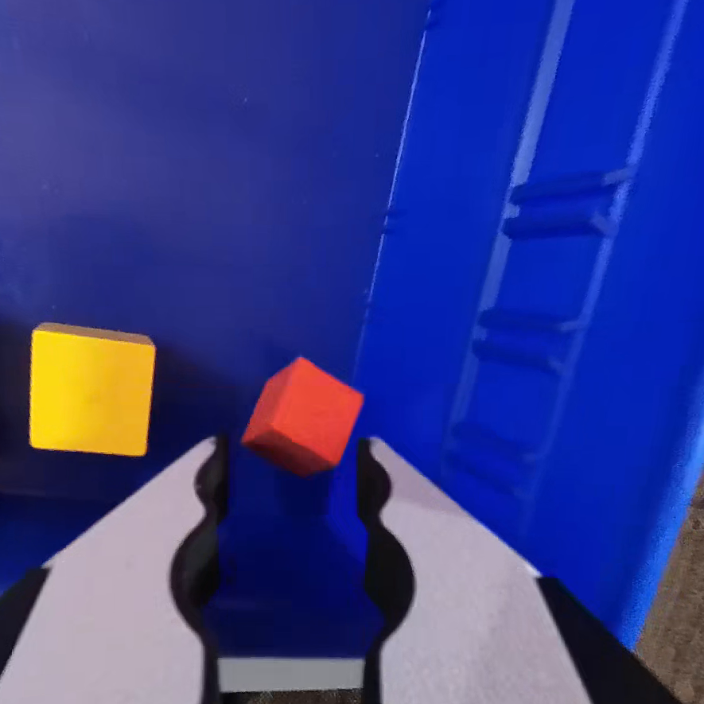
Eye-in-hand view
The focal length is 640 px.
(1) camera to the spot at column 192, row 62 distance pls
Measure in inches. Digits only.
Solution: 6.4
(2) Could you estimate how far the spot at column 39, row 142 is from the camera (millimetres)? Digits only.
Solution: 152
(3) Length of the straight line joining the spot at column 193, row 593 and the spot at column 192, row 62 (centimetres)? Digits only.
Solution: 12.2
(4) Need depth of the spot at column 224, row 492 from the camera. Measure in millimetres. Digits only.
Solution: 120
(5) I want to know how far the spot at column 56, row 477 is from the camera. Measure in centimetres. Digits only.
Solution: 15.9
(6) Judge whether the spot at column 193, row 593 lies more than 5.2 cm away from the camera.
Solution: yes
